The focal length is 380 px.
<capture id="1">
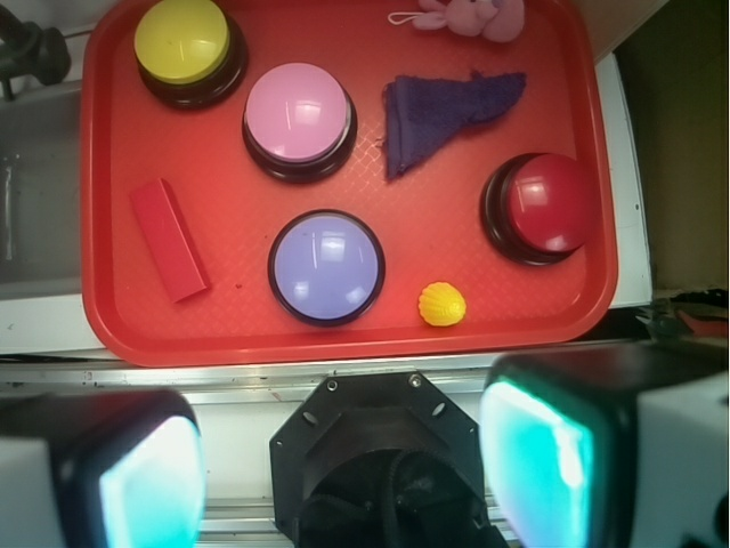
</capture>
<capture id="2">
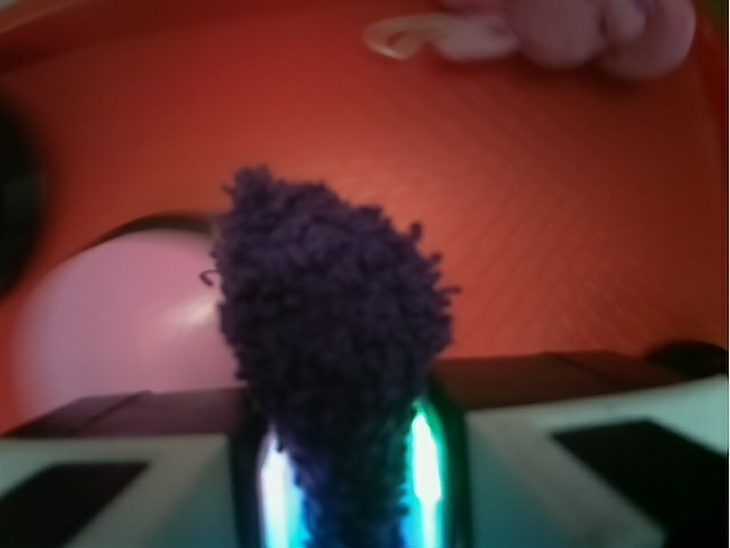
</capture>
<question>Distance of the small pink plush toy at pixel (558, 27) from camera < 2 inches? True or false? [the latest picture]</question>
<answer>False.</answer>
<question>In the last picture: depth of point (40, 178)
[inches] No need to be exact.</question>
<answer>5 inches.</answer>
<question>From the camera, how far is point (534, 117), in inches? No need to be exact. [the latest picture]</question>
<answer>Point (534, 117) sits about 5 inches away.</answer>
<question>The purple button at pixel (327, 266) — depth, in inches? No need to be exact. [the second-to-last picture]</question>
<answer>Looks like 10 inches.</answer>
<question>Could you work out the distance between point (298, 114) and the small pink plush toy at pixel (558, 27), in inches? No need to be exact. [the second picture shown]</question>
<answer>Roughly 3 inches in a straight line.</answer>
